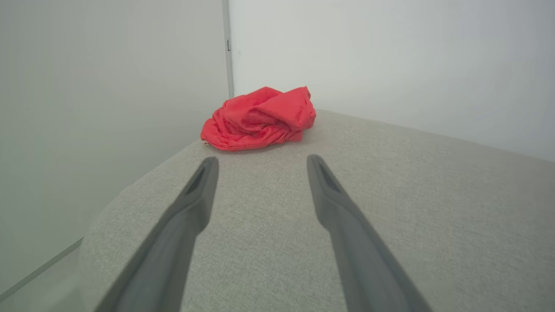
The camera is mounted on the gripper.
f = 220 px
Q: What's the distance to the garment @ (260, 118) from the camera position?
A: about 352 millimetres
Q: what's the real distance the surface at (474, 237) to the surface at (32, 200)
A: about 723 millimetres
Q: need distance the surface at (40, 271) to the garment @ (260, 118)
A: about 597 millimetres
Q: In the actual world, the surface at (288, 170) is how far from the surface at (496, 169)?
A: about 329 millimetres
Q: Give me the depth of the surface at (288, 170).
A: about 328 millimetres
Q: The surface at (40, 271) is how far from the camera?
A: about 453 millimetres
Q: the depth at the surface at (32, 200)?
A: about 410 millimetres
